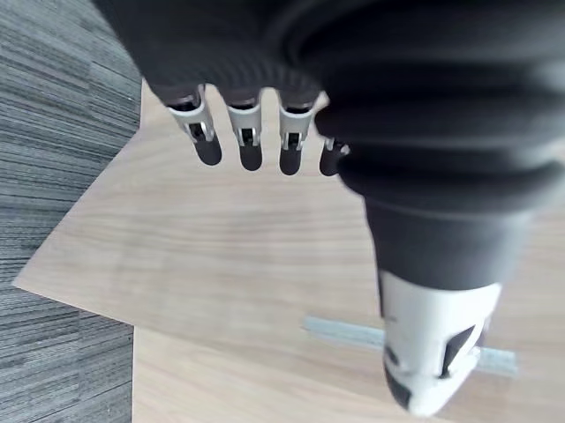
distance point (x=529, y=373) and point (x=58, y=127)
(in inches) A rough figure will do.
31 inches.
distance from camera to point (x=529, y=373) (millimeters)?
125 millimeters.
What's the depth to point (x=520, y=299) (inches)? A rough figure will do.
5 inches.
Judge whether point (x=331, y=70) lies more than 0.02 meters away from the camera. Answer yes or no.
Yes.
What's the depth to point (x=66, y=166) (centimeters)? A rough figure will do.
57 centimeters.
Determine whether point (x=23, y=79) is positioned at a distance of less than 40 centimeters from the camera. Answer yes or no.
No.
